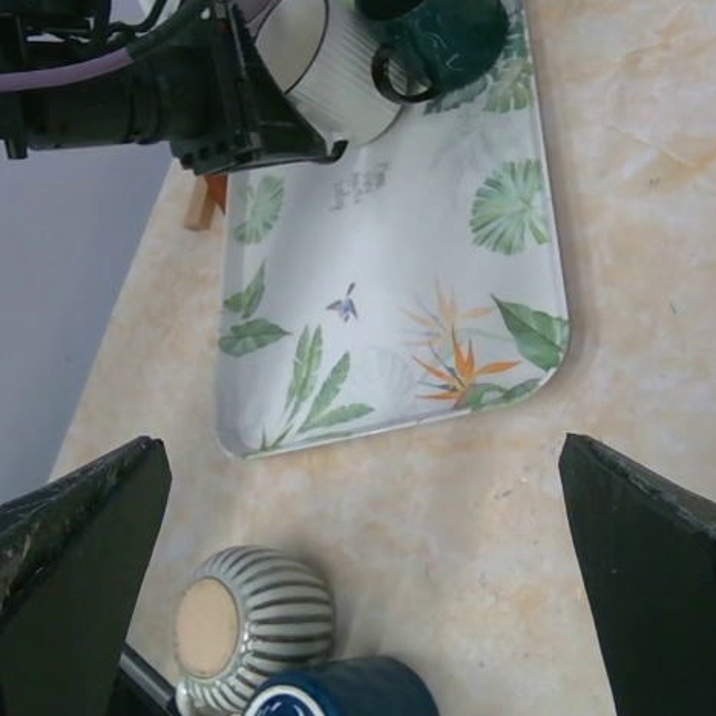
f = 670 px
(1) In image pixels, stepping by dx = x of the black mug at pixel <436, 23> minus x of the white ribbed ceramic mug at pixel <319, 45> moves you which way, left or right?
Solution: right
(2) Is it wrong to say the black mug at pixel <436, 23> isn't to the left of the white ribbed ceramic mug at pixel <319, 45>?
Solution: no
